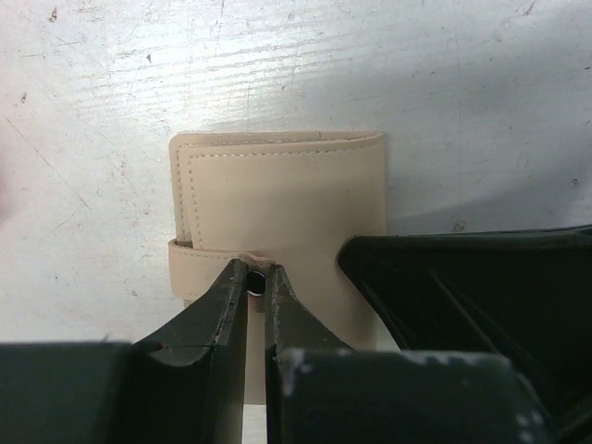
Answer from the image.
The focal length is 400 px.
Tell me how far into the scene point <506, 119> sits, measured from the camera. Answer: 14.9 centimetres.
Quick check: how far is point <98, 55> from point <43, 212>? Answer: 7.1 centimetres.
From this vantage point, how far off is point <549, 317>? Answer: 10.4 centimetres.
